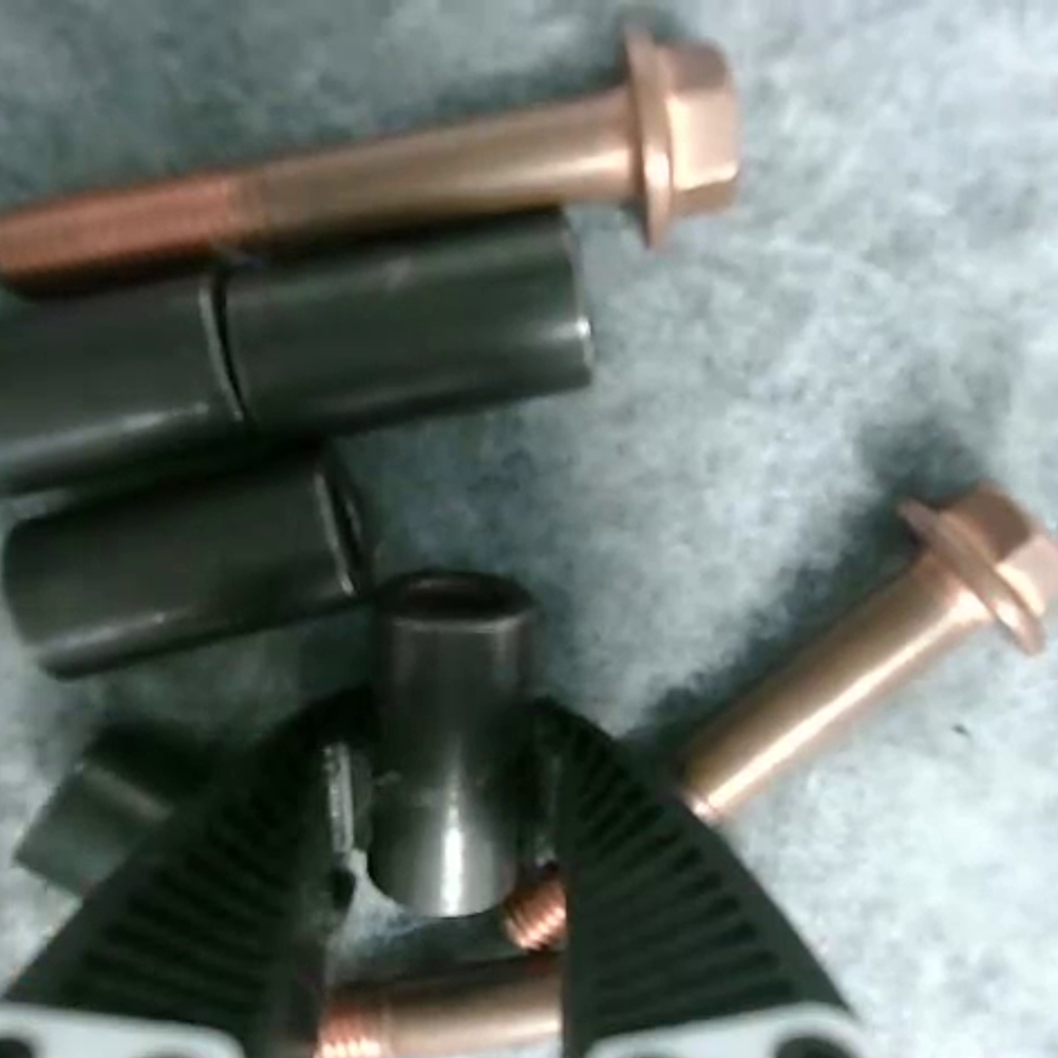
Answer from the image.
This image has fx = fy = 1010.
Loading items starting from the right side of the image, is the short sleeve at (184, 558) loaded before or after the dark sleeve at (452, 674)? after
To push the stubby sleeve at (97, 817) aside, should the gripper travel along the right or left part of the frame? left
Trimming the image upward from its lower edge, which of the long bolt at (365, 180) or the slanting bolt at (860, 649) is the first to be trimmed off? the slanting bolt
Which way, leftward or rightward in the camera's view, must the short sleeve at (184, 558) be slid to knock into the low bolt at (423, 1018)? rightward
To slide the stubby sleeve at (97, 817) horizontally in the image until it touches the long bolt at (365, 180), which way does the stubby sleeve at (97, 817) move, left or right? right
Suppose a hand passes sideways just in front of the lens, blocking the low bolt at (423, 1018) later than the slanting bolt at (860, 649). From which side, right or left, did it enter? right
